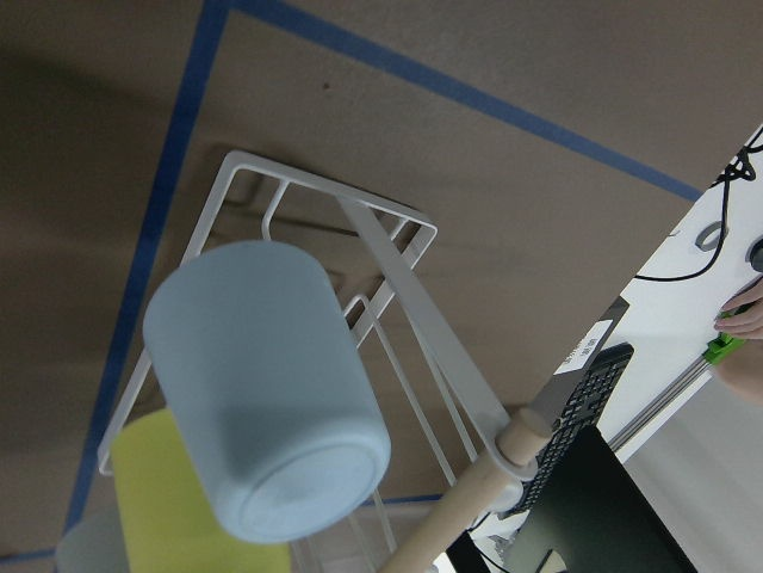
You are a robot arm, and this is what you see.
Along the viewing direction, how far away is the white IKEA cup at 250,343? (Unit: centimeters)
Approximately 17.1 centimeters.

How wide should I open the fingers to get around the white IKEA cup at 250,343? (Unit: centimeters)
Somewhere near 6.0 centimeters.

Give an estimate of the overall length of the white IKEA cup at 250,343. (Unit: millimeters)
About 102 millimeters, I think.

